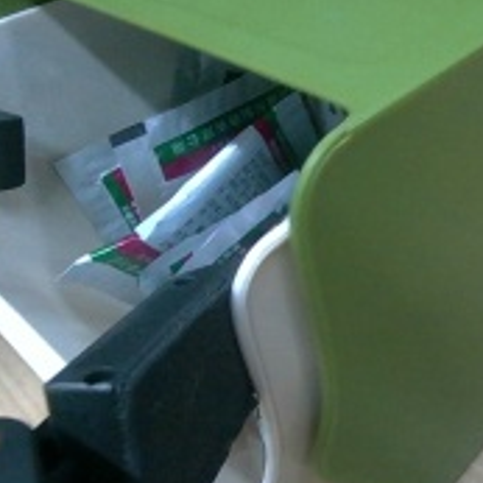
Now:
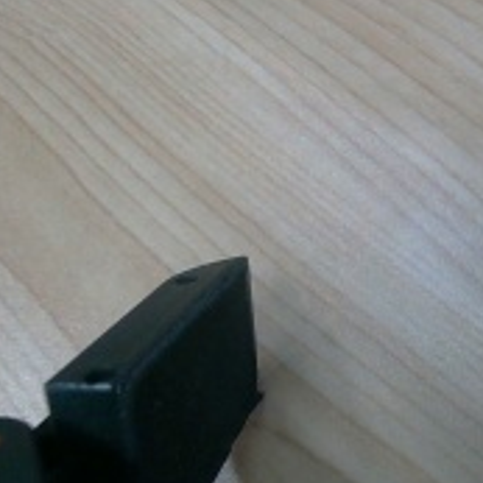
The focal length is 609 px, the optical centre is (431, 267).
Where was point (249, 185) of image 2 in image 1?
out of view
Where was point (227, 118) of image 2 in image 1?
out of view
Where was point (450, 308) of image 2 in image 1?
out of view
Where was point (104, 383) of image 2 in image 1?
on the gripper
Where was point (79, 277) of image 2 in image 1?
out of view
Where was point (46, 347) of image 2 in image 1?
out of view
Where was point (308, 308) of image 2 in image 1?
out of view
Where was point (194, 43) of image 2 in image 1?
out of view
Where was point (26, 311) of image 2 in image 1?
out of view
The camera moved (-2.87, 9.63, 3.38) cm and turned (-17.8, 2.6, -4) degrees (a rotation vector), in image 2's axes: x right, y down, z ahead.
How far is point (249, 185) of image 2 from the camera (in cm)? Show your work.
Match in image 1: out of view, so can't triangulate
Estimated depth ≈ 12.1 cm
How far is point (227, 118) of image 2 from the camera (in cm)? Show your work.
Match in image 1: out of view, so can't triangulate
Estimated depth ≈ 12.9 cm
